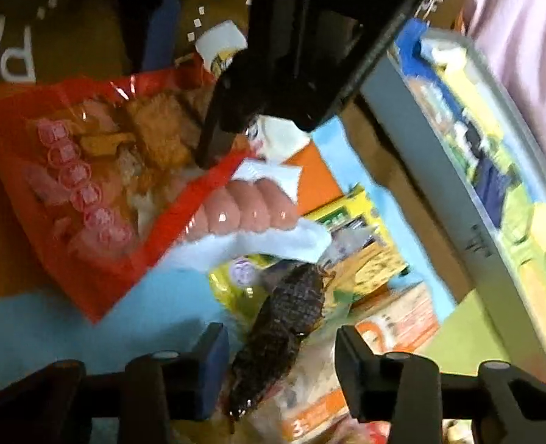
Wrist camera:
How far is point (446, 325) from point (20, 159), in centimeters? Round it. 25 cm
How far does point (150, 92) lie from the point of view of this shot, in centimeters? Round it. 17 cm
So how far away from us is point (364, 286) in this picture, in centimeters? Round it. 22 cm
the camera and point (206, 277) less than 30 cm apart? Yes
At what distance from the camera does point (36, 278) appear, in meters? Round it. 0.12 m
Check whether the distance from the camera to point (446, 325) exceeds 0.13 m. Yes
